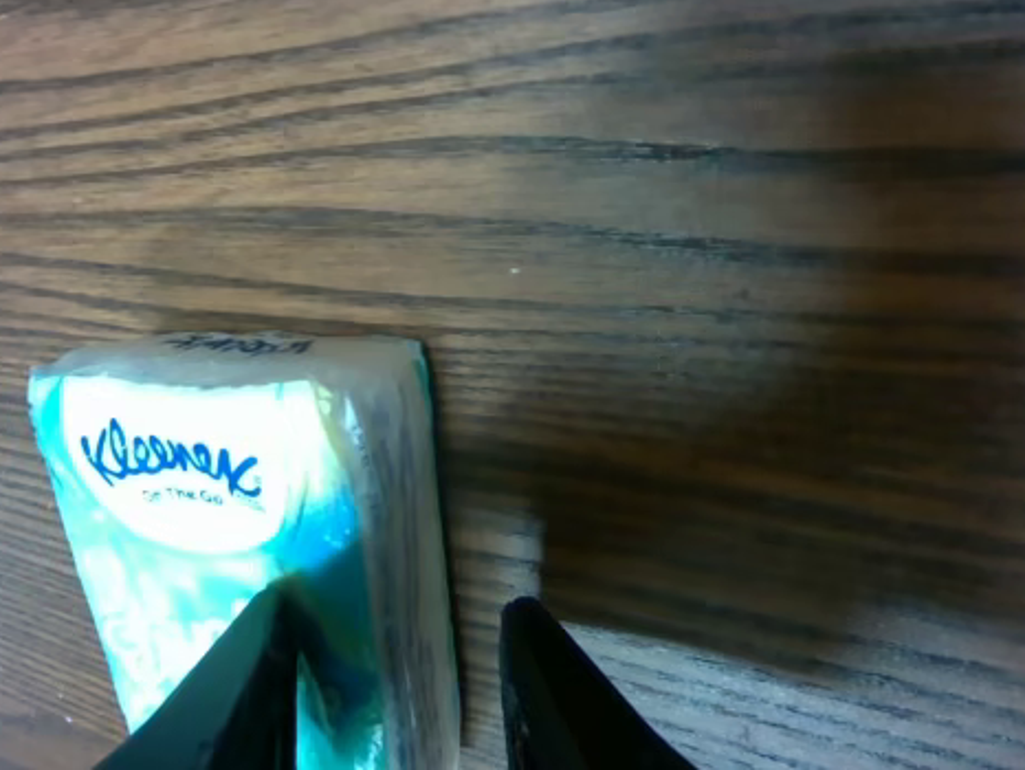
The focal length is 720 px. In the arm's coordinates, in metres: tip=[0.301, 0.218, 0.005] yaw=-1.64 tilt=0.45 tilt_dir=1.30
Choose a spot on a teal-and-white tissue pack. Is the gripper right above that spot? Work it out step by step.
Teal-and-white tissue pack: at (236, 447)
Where the gripper would land: (417, 632)
Offset right in the picture ≈ -0.021 m
Offset up in the picture ≈ 0.027 m
Picture right, in the arm's axes = (cos(yaw), sin(yaw)) = (cos(-1.64), sin(-1.64)) = (-0.069, -0.998)
Picture up, in the arm's axes = (-sin(yaw), cos(yaw)) = (0.998, -0.069)
Move = offset right × picture right + offset up × picture up = -0.021 × (-0.069, -0.998) + 0.027 × (0.998, -0.069) = (0.028, 0.019) m
Goal = tip + move = (0.301, 0.218) + (0.028, 0.019) = (0.329, 0.237) m
Distance to move = √(0.028² + 0.019²) = 0.034 m
Lined up (within 0.02 m)? 0.034 ≥ 0.02, so no
